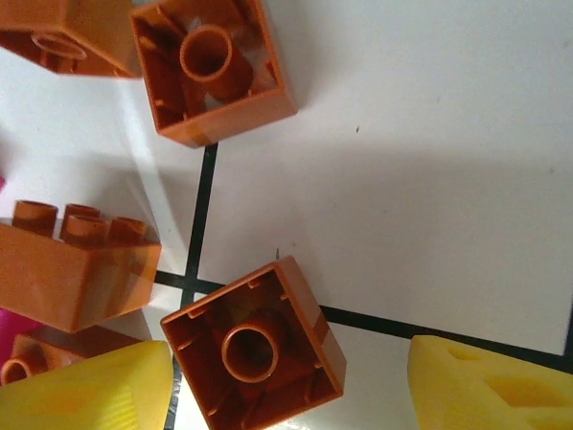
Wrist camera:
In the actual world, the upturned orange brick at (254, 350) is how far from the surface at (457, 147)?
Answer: ~0.073m
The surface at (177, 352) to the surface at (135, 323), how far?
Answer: ~0.035m
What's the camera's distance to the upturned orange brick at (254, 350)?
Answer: ~0.097m
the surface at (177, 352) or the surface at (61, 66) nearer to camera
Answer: The surface at (177, 352)
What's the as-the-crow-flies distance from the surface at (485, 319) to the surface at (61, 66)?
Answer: ~0.142m
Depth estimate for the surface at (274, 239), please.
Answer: ~0.106m
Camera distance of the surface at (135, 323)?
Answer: ~0.114m
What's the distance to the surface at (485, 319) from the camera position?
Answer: ~0.094m
